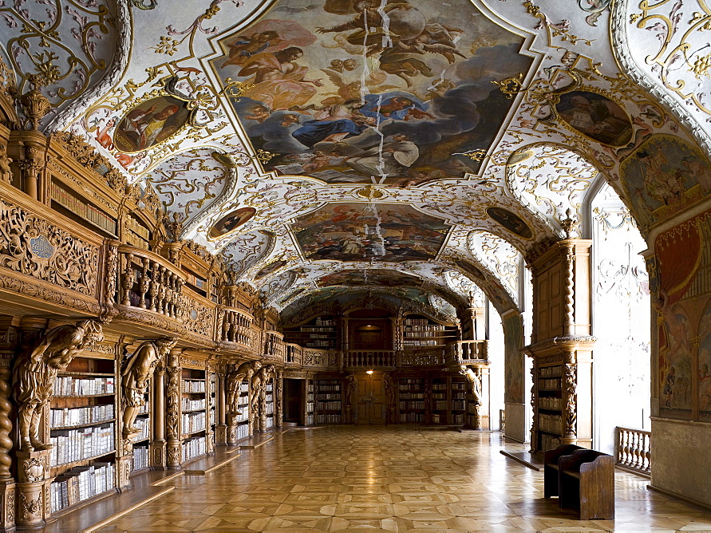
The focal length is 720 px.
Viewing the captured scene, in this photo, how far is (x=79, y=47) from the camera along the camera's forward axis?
7663 mm

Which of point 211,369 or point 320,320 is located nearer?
point 211,369

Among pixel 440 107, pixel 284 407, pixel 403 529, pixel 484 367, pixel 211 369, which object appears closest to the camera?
pixel 403 529

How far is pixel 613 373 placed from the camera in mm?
13737

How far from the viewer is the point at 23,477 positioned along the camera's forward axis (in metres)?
7.66

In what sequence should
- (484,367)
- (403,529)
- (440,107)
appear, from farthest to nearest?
(484,367) → (440,107) → (403,529)

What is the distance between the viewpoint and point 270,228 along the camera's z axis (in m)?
16.9

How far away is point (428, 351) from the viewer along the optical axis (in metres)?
29.3

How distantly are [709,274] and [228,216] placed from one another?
9.40 meters

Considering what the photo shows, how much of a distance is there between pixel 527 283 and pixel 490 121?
9.59 meters

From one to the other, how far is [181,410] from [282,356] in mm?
10235

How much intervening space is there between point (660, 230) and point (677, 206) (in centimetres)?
64

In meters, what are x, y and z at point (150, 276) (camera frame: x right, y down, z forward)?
(-2.61, 0.13, 9.10)

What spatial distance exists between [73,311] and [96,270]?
663 millimetres

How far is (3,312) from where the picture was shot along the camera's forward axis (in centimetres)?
735

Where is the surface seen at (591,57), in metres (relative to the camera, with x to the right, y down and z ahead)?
(2.64, -2.35, 8.05)

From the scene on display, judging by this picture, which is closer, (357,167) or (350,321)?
(357,167)

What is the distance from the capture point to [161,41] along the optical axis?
7682 millimetres

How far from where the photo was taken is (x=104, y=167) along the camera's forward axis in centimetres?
1014

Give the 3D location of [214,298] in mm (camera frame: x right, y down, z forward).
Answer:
(-3484, 777, 17643)

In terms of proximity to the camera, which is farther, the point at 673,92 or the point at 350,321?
the point at 350,321

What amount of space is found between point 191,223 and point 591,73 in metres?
7.99

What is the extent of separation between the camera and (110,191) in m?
10.4
